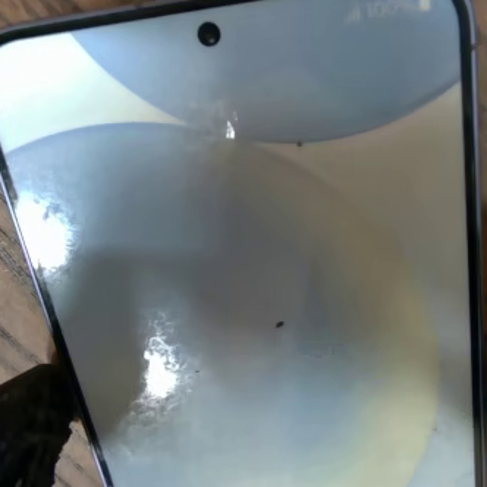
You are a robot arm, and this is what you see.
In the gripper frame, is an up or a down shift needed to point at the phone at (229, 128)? Up.
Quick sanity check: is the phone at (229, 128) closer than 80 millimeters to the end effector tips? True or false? True.
